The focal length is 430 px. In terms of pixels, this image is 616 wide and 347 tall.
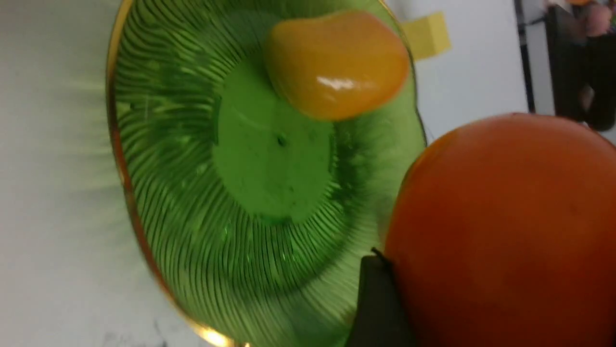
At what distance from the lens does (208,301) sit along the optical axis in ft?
0.767

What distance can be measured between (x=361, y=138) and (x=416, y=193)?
0.257m

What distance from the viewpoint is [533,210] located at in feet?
0.281

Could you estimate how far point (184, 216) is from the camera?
0.243 meters

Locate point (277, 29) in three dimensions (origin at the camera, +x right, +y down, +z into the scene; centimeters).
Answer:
(-1.9, -8.8, 25.6)

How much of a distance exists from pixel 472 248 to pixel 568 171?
24 mm

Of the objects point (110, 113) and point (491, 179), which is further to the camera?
point (110, 113)

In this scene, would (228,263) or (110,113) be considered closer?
(110,113)

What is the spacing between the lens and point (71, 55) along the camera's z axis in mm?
209

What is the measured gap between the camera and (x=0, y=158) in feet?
0.609

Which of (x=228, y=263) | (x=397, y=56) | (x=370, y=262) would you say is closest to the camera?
(x=370, y=262)

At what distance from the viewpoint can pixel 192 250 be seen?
24.1 centimetres

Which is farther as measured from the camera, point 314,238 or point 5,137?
point 314,238

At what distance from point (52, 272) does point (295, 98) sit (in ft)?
0.520

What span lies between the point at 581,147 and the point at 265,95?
228mm

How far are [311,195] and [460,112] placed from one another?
0.326 m

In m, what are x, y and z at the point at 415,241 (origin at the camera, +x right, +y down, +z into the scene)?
(0.024, 0.014, 0.100)

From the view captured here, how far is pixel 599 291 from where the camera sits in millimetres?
81

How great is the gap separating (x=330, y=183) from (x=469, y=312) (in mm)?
252

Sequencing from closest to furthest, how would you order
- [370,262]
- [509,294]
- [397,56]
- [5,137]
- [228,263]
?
1. [509,294]
2. [370,262]
3. [5,137]
4. [228,263]
5. [397,56]

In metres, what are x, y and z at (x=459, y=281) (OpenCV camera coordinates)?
(0.031, 0.021, 0.090)

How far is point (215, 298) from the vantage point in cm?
23.8

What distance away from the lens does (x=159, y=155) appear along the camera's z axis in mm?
233
